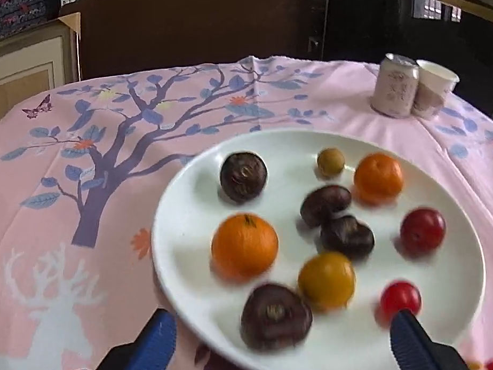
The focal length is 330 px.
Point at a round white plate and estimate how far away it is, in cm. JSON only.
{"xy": [344, 355], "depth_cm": 19.1}
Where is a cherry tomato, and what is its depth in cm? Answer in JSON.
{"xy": [421, 230], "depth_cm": 24.3}
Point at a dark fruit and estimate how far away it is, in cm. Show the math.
Position in the image: (276, 319)
Opposite edges: (241, 316), (312, 316)
Size in the image = 312 − 241 = 71 px
Physical size ≈ 4.1 cm
Distance from the camera = focal length × physical size / size in the image = 330 × 4.1 / 71 = 19.1 cm
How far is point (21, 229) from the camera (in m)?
0.236
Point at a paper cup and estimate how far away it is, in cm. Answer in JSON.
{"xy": [436, 80], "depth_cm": 42.9}
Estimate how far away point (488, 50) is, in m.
1.132
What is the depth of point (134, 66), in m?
0.955
